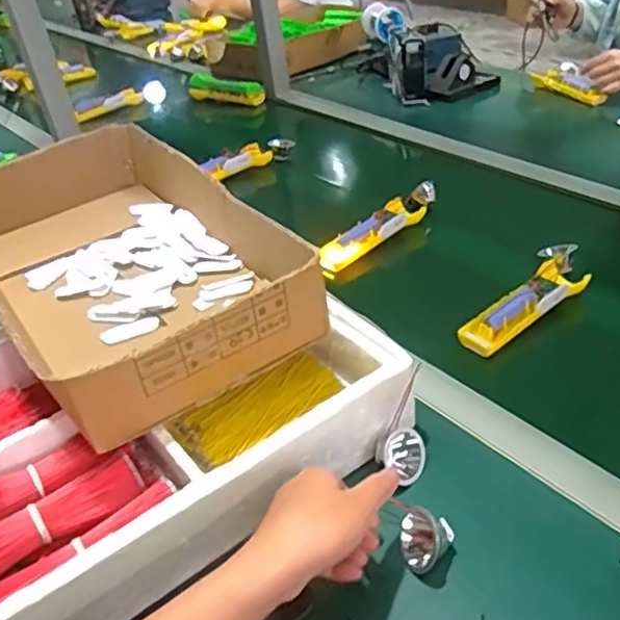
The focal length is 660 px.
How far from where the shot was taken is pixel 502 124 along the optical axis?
4.710ft

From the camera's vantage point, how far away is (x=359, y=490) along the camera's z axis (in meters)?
0.430

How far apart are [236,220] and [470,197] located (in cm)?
94.8

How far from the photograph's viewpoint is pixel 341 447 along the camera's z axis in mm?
521

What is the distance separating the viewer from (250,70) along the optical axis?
4.822ft

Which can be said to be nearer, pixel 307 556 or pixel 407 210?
pixel 307 556

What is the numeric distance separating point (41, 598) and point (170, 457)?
0.127 m

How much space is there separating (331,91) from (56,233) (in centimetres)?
77.4

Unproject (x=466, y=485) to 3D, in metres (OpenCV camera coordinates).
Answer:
(0.125, 0.140, 0.521)

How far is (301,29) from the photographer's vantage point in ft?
4.858

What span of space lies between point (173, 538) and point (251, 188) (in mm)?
750

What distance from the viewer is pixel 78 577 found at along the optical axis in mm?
419

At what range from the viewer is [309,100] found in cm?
132.2

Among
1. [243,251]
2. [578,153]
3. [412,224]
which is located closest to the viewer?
[243,251]

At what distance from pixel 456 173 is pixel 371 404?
107.1cm

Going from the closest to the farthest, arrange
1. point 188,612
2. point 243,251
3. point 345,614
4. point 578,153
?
point 188,612
point 345,614
point 243,251
point 578,153

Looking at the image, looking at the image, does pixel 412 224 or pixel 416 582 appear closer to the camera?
pixel 416 582

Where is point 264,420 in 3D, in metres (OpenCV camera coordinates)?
(-0.037, 0.091, 0.553)

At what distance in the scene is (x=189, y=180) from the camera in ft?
2.315

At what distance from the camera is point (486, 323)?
65.6 centimetres

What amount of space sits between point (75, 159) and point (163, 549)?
0.507 meters

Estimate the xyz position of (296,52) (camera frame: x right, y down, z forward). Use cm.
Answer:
(-2.6, -55.1, 143.4)

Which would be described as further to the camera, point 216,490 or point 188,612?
point 216,490
